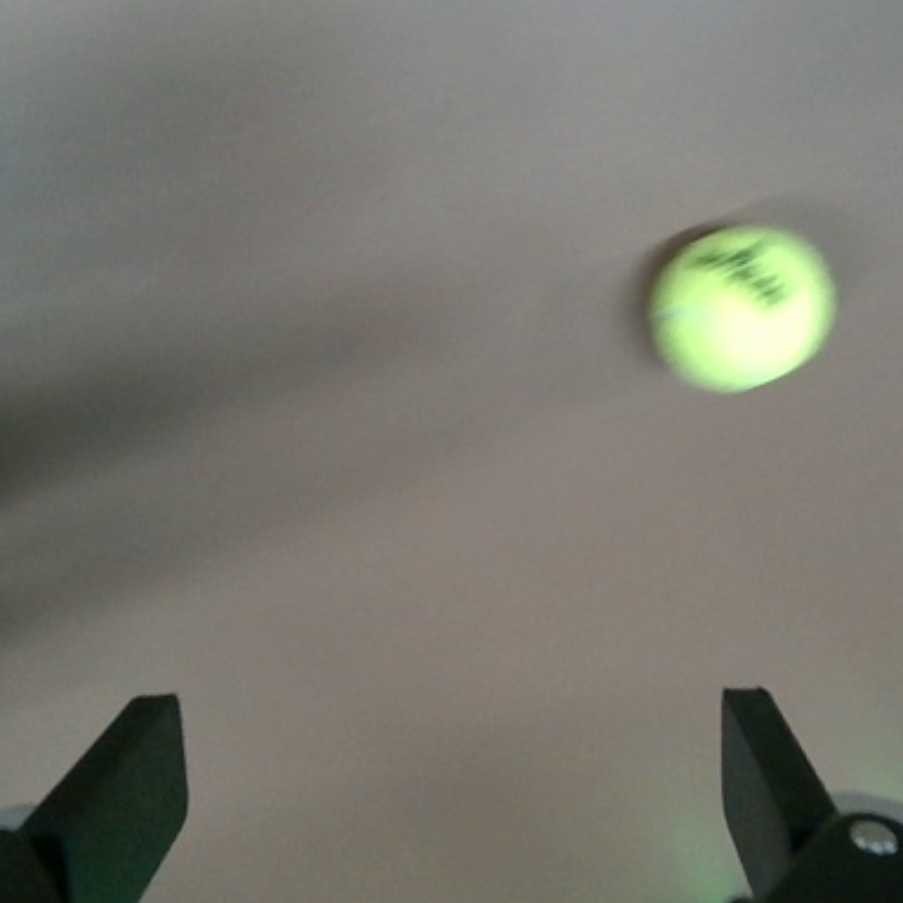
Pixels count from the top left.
To be in line with the yellow-green tennis ball, the fingertips should slide 10.5 cm right.
In the gripper's camera frame, the direction toward the yellow-green tennis ball is up.
Along where the gripper points, the separation between its tips and the yellow-green tennis ball is 21.0 cm.
